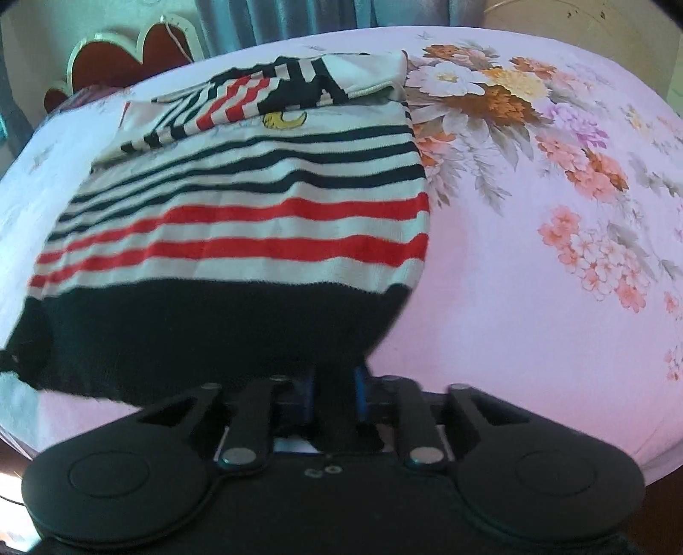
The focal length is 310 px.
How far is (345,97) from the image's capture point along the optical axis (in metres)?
0.297

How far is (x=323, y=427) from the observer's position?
0.395 feet

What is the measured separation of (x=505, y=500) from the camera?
4.0cm

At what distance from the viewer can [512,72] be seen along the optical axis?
0.342m

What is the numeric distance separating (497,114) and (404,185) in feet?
0.610

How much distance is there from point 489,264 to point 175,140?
359mm

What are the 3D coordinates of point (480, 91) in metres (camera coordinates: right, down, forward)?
(0.183, -0.247, 0.306)

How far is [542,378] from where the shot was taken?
0.428 ft

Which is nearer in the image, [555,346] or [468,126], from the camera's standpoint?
[555,346]

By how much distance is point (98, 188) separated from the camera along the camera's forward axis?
0.292 meters

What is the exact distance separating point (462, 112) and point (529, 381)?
10.79 inches

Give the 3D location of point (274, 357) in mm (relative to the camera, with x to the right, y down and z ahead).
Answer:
(-30, 34, 154)

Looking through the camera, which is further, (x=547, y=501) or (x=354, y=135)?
(x=354, y=135)

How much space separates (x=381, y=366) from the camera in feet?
0.477

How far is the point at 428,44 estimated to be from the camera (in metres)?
0.430

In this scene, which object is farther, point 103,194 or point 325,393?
point 103,194

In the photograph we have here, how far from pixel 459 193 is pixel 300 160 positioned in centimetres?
12.7

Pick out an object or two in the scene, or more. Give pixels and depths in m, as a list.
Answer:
- red scalloped headboard (123,59): 1.171 m
